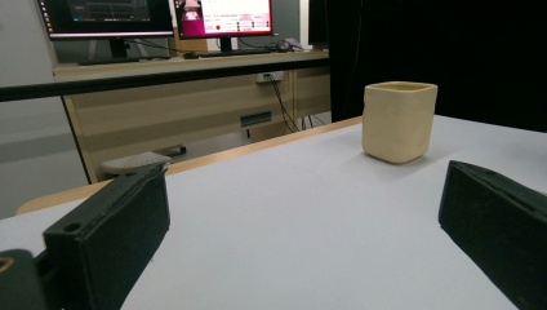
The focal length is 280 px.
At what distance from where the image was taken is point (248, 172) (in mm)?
418

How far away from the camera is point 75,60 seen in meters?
1.70

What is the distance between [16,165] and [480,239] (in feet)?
4.90

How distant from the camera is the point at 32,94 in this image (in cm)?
85.0

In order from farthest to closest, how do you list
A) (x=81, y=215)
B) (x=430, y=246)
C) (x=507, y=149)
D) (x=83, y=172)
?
1. (x=83, y=172)
2. (x=507, y=149)
3. (x=430, y=246)
4. (x=81, y=215)

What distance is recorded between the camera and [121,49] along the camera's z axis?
1607mm

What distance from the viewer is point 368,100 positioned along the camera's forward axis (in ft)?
1.36

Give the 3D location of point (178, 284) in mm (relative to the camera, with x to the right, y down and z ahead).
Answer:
(-76, 104, 222)

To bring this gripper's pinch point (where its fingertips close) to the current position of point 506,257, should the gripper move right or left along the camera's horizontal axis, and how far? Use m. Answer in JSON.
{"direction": "right", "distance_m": 0.046}

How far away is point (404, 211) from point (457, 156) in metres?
0.20

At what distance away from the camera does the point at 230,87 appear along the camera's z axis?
1522 millimetres

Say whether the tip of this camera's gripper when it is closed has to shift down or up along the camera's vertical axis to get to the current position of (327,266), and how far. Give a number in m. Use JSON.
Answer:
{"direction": "down", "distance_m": 0.086}

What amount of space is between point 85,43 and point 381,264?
6.804 feet

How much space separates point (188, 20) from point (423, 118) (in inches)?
63.54

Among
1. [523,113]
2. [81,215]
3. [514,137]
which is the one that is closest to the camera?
[81,215]

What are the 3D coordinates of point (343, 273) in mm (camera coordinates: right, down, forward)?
(56, 96, 226)

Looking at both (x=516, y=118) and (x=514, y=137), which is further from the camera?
(x=516, y=118)

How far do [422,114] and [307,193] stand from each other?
20.0 cm

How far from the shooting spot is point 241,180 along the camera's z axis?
39.4cm

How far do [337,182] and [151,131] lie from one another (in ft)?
4.05

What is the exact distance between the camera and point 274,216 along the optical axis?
306 millimetres

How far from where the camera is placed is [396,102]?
38.0 centimetres

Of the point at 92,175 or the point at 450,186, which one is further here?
the point at 92,175

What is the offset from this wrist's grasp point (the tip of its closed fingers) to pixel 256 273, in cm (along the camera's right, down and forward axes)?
(-2.5, 9.0, 11.7)

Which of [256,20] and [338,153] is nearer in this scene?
[338,153]

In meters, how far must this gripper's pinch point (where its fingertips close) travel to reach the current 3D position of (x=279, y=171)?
0.30

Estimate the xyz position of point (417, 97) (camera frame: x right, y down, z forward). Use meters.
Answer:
(0.193, -0.077, 0.375)
